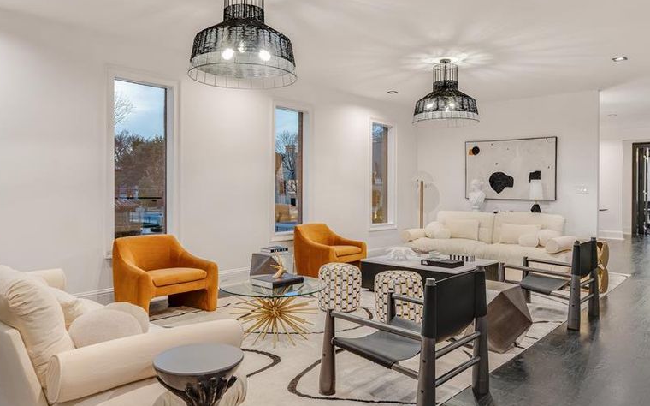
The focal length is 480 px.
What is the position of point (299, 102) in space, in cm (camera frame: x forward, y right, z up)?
(686, -36, 144)

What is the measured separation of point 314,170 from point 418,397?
5040 mm

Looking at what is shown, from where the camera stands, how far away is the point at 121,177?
16.6ft

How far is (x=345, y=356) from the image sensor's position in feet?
11.1

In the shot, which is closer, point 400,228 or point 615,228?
point 400,228

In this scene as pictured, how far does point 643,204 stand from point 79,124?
13.2 meters

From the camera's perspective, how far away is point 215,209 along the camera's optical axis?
5758 millimetres

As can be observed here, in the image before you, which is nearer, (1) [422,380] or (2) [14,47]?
(1) [422,380]

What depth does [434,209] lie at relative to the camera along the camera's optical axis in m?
9.02

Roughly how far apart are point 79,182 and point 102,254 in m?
0.76

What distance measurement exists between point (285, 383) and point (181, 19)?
331 centimetres

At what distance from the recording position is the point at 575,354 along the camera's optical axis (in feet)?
11.5

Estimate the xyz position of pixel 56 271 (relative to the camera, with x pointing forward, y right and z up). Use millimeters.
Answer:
(3402, -1931, -496)

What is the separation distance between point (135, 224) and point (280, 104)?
257cm

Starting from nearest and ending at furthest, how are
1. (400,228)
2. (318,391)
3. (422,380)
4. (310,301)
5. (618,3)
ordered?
(422,380)
(318,391)
(618,3)
(310,301)
(400,228)

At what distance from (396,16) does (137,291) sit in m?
3.35

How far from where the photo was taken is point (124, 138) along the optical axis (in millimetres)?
5116

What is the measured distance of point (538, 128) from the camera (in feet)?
25.5

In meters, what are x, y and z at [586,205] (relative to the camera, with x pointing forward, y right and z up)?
(7.30, 3.95, -0.05)

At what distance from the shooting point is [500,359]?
336 cm

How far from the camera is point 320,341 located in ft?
12.2

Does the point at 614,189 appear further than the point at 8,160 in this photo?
Yes

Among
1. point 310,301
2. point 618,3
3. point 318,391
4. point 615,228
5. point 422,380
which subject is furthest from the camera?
point 615,228
